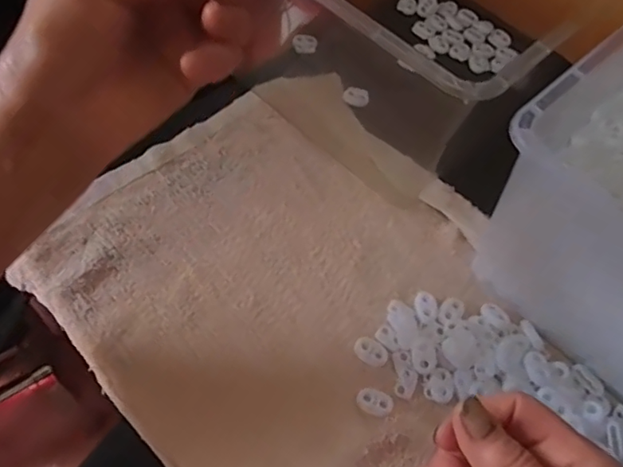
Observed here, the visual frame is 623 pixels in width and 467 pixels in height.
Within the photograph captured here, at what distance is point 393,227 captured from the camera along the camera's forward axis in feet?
1.31

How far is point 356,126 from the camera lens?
1.443ft

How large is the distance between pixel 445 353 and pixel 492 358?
0.094 feet

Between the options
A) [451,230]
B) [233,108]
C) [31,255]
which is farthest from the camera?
[233,108]

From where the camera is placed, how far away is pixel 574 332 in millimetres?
347

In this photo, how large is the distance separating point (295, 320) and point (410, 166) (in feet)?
0.52

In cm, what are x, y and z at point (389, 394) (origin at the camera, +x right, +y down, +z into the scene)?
(4.9, 10.0, 33.0)

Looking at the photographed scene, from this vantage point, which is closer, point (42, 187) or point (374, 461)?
point (42, 187)

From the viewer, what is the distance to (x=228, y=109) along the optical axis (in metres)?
0.44

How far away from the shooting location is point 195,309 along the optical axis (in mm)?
347

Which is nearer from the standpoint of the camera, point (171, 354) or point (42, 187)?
point (42, 187)

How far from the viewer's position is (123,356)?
32.9 cm

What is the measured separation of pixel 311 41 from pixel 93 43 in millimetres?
289

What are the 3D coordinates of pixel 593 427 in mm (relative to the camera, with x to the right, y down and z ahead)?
(166, 114, 313)

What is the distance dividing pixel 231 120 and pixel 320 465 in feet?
0.89

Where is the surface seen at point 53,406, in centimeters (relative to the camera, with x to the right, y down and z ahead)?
(-48.3, 32.5, 99.8)

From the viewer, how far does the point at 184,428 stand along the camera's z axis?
31.9 cm

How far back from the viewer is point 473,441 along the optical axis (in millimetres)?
241

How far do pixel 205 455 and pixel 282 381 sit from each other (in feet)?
0.20

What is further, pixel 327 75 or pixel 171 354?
pixel 327 75

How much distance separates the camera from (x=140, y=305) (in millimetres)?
345

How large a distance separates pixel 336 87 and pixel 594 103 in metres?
0.20

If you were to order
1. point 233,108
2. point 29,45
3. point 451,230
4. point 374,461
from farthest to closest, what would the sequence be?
point 233,108, point 451,230, point 374,461, point 29,45
